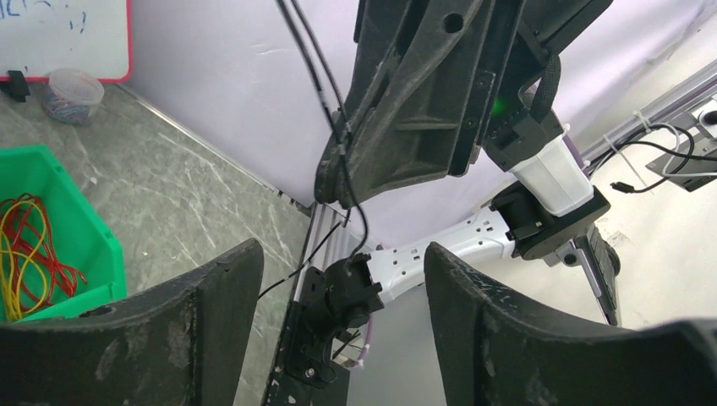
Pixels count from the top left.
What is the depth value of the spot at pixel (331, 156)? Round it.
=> 11cm
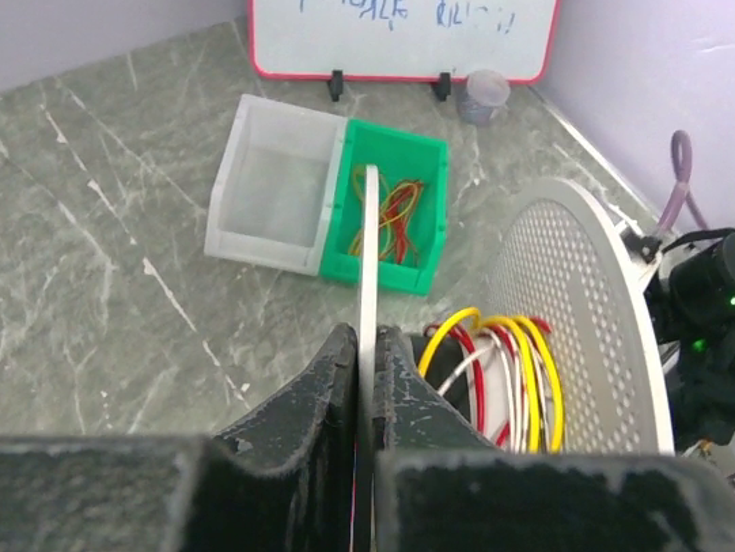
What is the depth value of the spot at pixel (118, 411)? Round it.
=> 56cm
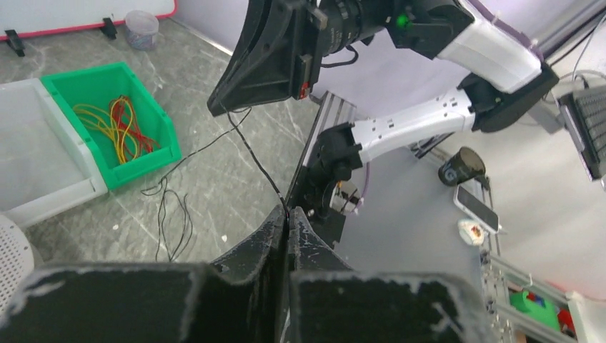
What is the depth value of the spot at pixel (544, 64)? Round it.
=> 42cm
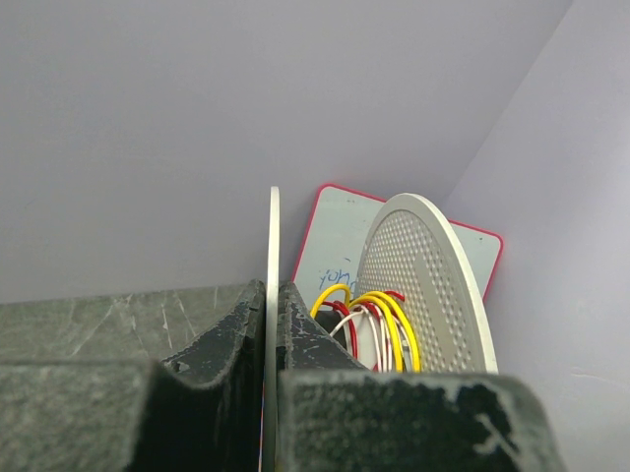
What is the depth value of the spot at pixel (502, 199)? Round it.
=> 93cm
